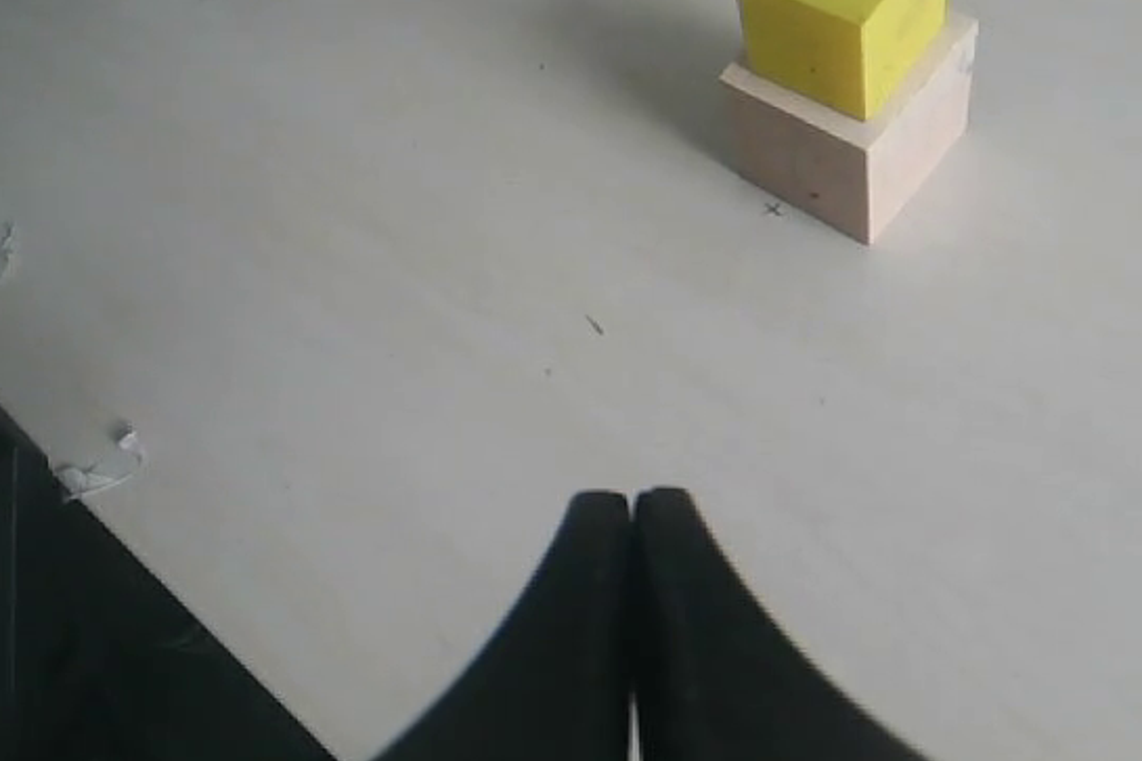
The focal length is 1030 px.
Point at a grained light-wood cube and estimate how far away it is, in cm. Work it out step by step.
Position in the image: (847, 172)
Edges: (736, 166), (967, 116)
Apparent span = sqrt((967 - 736)^2 + (166 - 116)^2) = 236 px
Actual span: about 11.2 cm
Depth = focal length * actual span / apparent span = 1030 * 11.2 / 236 = 48.9 cm
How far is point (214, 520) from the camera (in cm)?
49.9
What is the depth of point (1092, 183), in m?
0.485
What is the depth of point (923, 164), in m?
0.489
